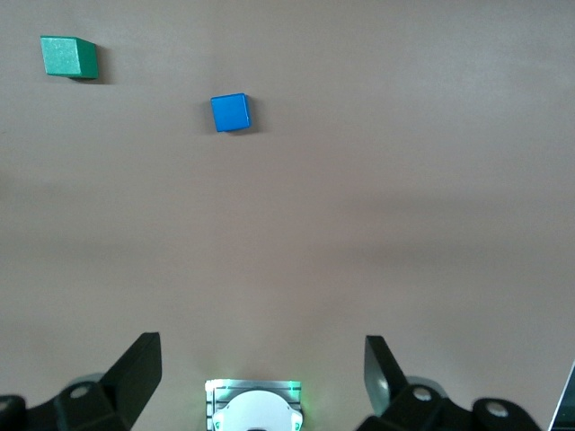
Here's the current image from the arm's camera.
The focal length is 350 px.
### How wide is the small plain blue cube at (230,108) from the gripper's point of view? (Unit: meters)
That'd be about 0.053 m.

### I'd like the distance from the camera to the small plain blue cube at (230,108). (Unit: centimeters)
50.7 cm from the camera.

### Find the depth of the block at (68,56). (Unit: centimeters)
I'd say 47.6 cm.

